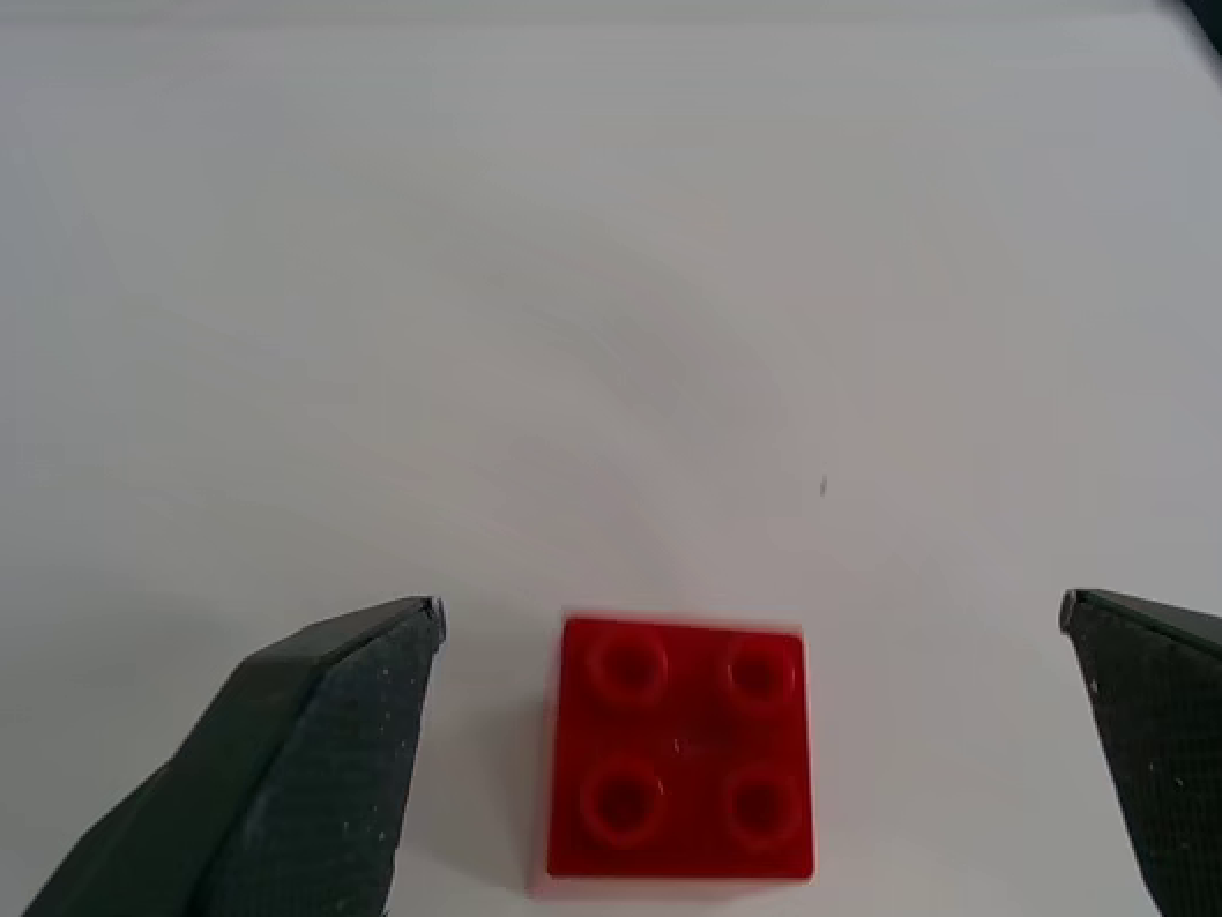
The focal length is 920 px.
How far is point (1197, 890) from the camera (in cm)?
7.8
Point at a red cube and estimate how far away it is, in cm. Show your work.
Position in the image: (680, 749)
Edge pixels: (678, 879), (685, 621)
Apparent span = √((685 − 678)² + (879 − 621)²) = 258 px
Real span ≈ 3.1 cm
Depth = focal length × real span / apparent span = 920 × 3.1 / 258 = 11.1 cm
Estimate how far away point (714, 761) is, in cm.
11.3
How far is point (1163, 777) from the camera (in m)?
0.084
